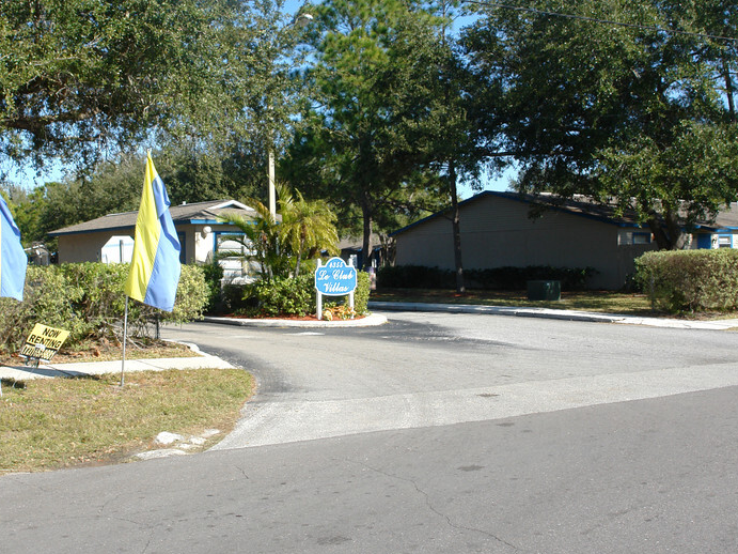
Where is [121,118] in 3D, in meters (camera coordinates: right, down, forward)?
(-4.56, -2.92, 15.04)

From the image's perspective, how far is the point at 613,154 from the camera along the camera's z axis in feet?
88.7

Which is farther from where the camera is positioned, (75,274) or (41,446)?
(75,274)

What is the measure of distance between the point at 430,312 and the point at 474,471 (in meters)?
20.5

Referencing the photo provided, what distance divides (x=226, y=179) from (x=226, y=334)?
30.6m

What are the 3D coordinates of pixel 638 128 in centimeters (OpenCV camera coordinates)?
(873, -487, 2867)

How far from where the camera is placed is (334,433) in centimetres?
893

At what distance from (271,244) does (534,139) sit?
12645 millimetres

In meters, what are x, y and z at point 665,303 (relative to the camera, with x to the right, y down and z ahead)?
(8.19, 0.70, 24.72)

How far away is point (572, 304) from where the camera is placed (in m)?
30.0

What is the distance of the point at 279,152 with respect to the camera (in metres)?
22.3

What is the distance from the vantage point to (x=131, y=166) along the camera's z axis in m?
19.5

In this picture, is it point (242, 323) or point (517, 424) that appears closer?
point (517, 424)

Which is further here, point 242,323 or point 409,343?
point 242,323

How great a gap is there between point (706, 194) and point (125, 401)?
70.5 feet

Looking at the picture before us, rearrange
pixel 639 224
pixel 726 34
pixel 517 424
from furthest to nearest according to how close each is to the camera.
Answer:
1. pixel 639 224
2. pixel 726 34
3. pixel 517 424

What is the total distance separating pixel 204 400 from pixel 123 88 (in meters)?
6.12

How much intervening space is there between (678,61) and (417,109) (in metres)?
9.88

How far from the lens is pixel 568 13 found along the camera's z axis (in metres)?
27.0

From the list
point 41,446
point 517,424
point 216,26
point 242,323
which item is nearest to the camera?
point 41,446

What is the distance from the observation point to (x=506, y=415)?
989 cm

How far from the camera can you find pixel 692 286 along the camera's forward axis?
23885mm

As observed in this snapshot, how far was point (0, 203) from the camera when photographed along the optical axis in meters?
9.87
